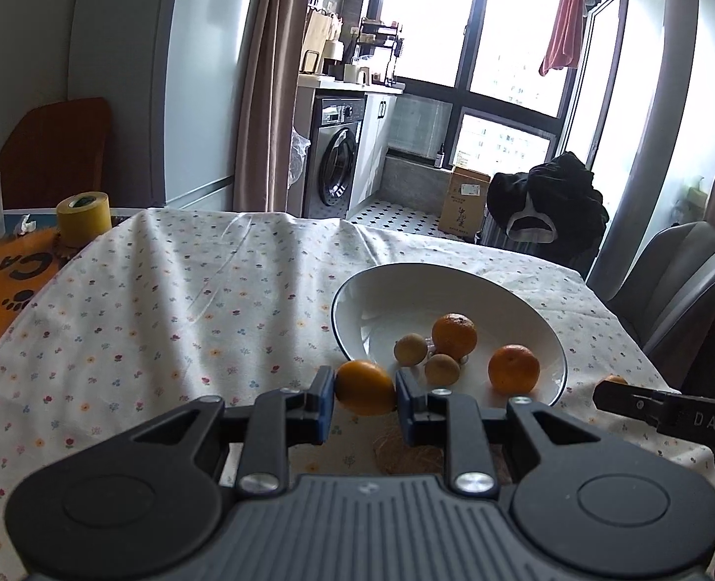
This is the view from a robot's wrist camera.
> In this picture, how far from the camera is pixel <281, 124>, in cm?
Close to 119.0cm.
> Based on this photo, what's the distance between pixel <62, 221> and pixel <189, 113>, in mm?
Estimated: 630mm.
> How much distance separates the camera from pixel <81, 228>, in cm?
That's 36.5cm.
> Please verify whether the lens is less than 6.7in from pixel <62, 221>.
No.
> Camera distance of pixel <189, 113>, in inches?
Looks like 33.1in.
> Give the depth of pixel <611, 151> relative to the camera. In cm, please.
About 137.4cm.
